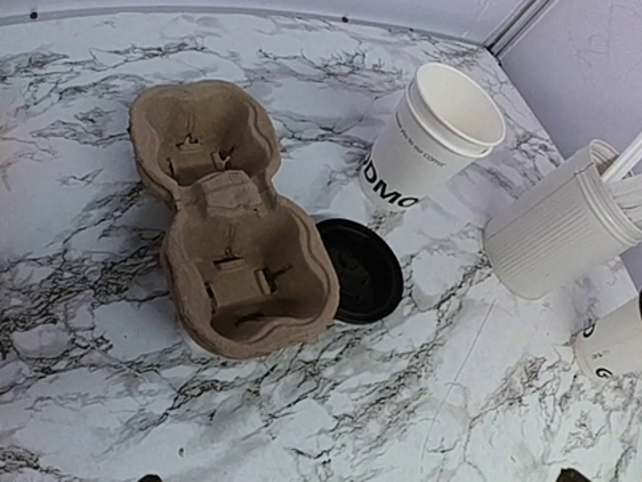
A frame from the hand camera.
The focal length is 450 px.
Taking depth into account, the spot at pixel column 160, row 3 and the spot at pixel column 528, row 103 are 64.8 centimetres apart.
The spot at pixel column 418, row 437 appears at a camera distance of 31.9 centimetres.
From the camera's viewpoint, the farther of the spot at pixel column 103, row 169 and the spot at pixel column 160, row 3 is the spot at pixel column 160, row 3.
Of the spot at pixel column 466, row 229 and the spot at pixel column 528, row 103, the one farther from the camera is the spot at pixel column 528, row 103.
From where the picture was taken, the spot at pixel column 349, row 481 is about 28.3 centimetres away.
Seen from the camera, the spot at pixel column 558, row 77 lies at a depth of 69.1 centimetres.
